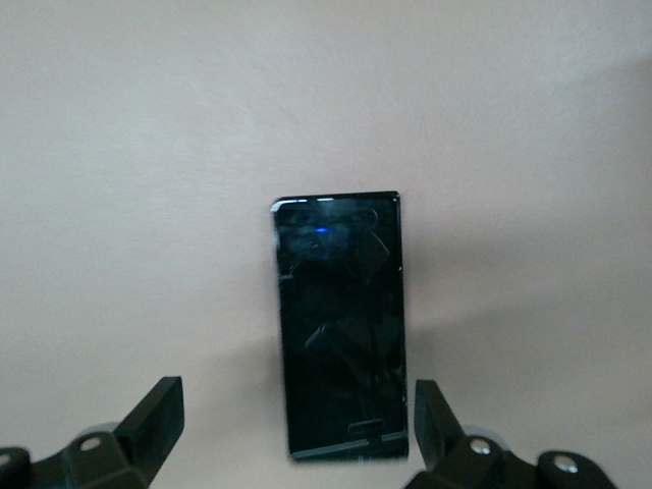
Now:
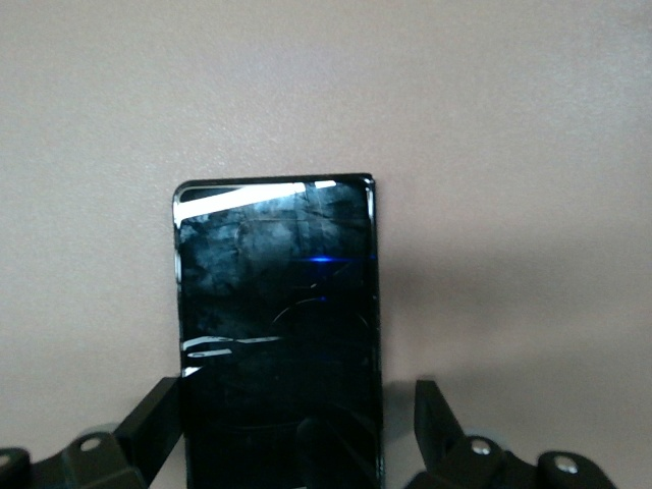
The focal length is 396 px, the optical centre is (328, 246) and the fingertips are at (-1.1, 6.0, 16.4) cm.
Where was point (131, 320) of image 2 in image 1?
[244, 292]
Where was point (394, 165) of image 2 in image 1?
[411, 184]
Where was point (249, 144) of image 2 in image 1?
[317, 171]
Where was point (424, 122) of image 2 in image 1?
[429, 155]
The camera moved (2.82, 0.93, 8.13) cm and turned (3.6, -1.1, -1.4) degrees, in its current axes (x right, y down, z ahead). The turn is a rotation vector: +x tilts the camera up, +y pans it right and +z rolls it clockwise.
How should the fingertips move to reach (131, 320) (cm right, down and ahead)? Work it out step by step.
Match in image 1: (244, 292)
Lens distortion: small
Corrected for the turn = (244, 292) rotated by (-3.6, 1.1, 1.4) degrees = (250, 315)
Parallax in x = 250 - 131 = 119 px
Pixels from centre = 250 - 328 = -78 px
Depth = (focal length × move right - pixels from centre × move ahead) / parallax = (396 × 2.82 - (-78) × 8.13) / 119 = (1116.72 - (-634.14)) / 119 = 1750.86 / 119 = 14.7 cm
Right of the camera = (x - centre x) × depth / focal length = (131 - 328) × 14.7 / 396 = -7.3 cm
Down from the camera = (y - centre y) × depth / focal length = (320 - 246) × 14.7 / 396 = 2.7 cm
From the fingertips = (right, down, depth) - fingertips = (-7.3, 2.7, 14.7) - (-1.1, 6.0, 16.4) = (-6.2, -3.3, -1.7) cm
Between the fingers? no
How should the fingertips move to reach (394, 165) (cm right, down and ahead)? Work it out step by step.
Match in image 1: (411, 184)
Lens distortion: small
Corrected for the turn = (411, 184) rotated by (-3.6, 1.1, 1.4) degrees = (419, 211)
Parallax in y = 211 - 165 = 46 px
Pixels from centre = 211 - 246 = -35 px
Depth = (focal length × move down - pixels from centre × move ahead) / parallax = (396 × 0.93 - (-35) × 8.13) / 46 = (368.28 - (-284.55)) / 46 = 652.83 / 46 = 14.2 cm
Right of the camera = (x - centre x) × depth / focal length = (394 - 328) × 14.2 / 396 = 2.4 cm
Down from the camera = (y - centre y) × depth / focal length = (165 - 246) × 14.2 / 396 = -2.9 cm
From the fingertips = (right, down, depth) - fingertips = (2.4, -2.9, 14.2) - (-1.1, 6.0, 16.4) = (3.5, -8.9, -2.2) cm
Between the fingers? no
